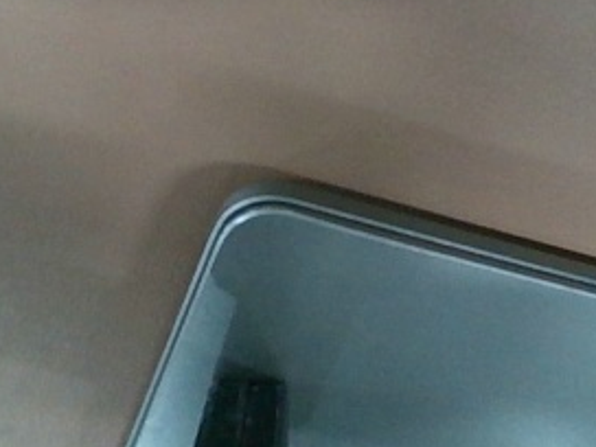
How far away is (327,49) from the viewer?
0.132 meters

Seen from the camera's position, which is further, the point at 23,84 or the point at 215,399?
the point at 215,399

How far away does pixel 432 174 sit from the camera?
0.149 m

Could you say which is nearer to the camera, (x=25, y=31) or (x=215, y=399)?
(x=25, y=31)

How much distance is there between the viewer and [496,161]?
0.148 metres

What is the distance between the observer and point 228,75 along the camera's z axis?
0.134 meters

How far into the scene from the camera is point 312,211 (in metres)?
0.147

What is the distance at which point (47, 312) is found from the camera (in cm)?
16.1

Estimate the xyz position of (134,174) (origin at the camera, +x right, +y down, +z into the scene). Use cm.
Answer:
(-2.8, -0.9, 14.4)

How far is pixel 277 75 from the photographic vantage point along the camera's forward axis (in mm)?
134

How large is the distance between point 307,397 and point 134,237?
4.9 cm

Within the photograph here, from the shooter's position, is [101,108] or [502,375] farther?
[502,375]

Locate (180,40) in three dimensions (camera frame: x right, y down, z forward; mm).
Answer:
(-18, -28, 129)

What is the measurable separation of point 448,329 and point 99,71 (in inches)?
3.20

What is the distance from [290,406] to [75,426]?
0.045m

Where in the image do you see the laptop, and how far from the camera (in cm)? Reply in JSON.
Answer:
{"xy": [555, 437], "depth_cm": 18.6}

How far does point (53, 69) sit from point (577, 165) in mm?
90

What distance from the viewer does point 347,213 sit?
149mm
